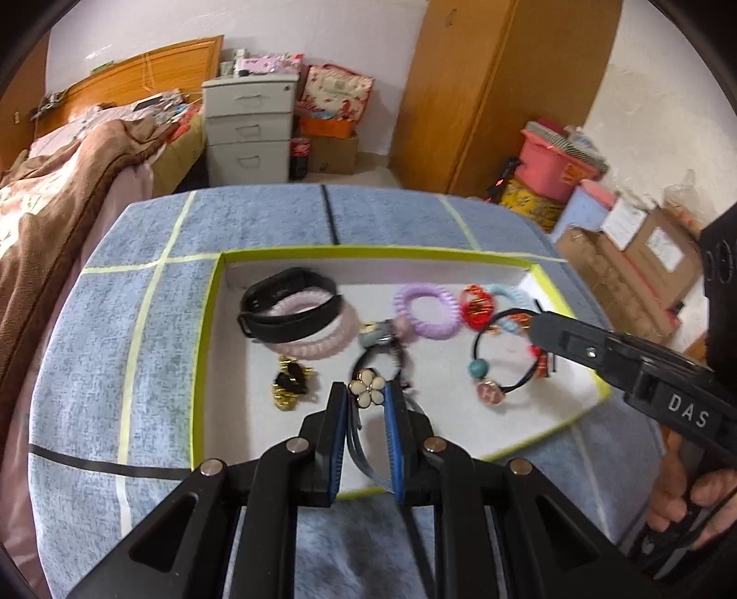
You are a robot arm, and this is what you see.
**Width across the black wristband seen at (262, 296), please. I need it in centimeters. Just the number.**
6.4

**Please work out how wide the cream flower charm is. I need it in centimeters. Just the number.**
1.4

**The black wristband seen at (262, 296) — depth? I need it in centimeters. Just the number.**
17.3

